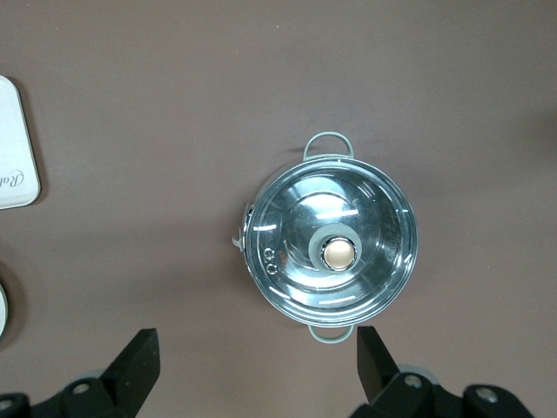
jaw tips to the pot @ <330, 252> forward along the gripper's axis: 9.8 in
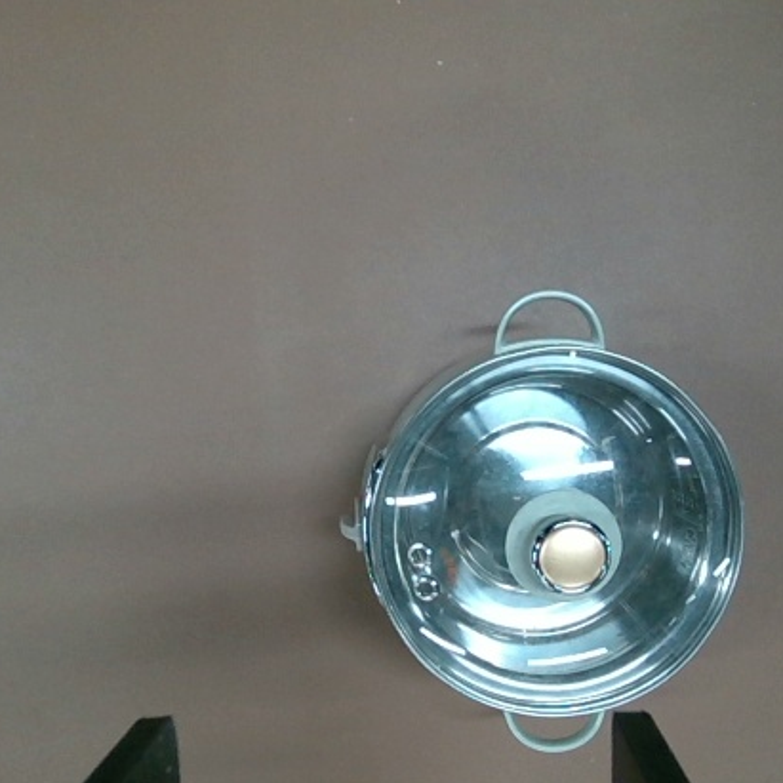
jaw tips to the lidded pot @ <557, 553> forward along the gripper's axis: 9.9 in
